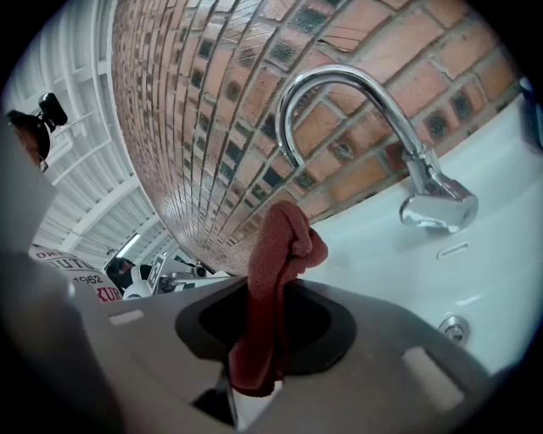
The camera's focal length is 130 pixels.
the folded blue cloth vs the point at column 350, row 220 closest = Not visible.
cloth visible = True.
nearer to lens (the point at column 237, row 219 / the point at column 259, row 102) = The point at column 259, row 102.
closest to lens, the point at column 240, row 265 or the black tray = Can't see any black tray.
